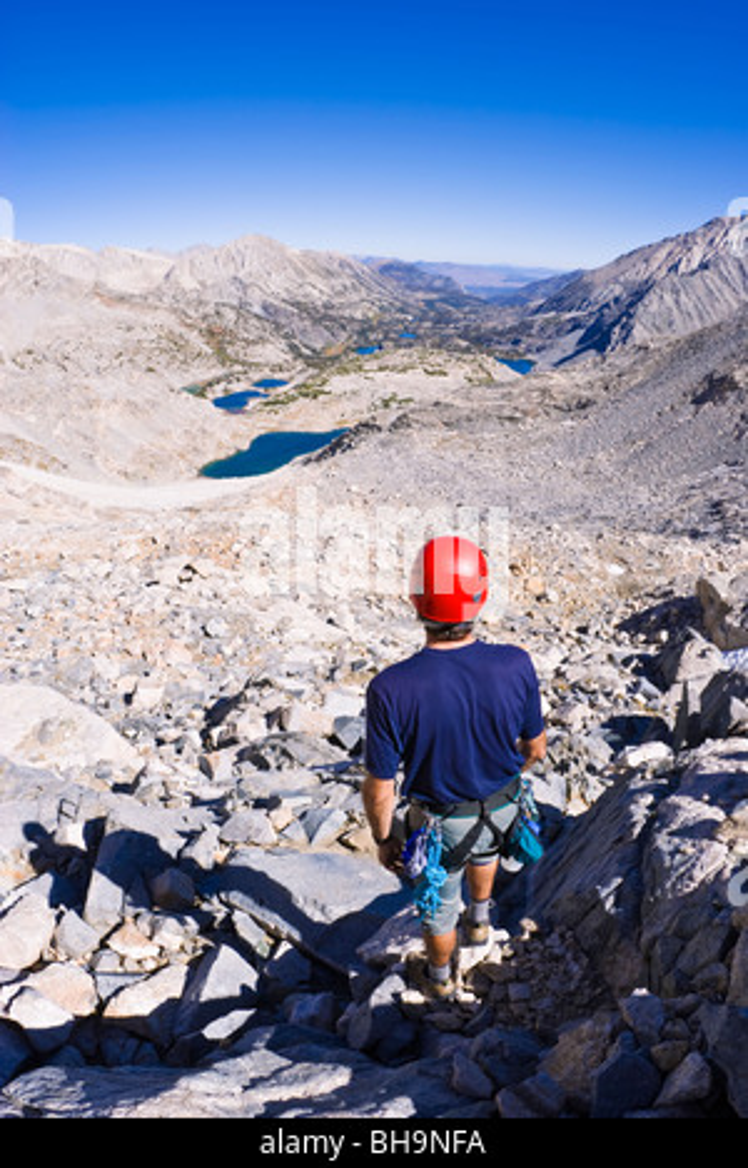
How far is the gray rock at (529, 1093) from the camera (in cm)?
236.3
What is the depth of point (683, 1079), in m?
2.123
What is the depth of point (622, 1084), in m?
2.229
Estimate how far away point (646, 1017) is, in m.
2.486
